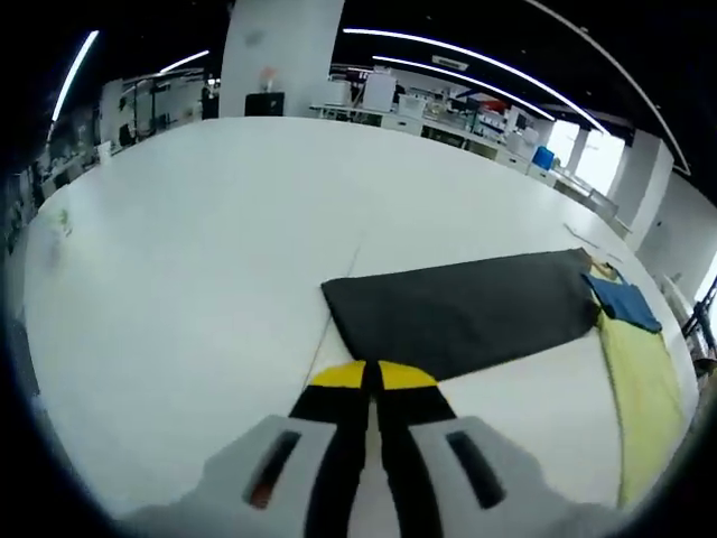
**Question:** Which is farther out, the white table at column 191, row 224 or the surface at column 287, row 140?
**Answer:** the surface at column 287, row 140

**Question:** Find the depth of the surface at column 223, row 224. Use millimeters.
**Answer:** 217 mm

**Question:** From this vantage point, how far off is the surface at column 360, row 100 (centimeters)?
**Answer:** 198.9 cm

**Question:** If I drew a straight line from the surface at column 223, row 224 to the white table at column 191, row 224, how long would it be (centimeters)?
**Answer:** 4.5 cm

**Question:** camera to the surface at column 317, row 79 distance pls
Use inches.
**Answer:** 82.9 in

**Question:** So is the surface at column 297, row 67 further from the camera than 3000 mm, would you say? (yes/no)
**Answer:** no

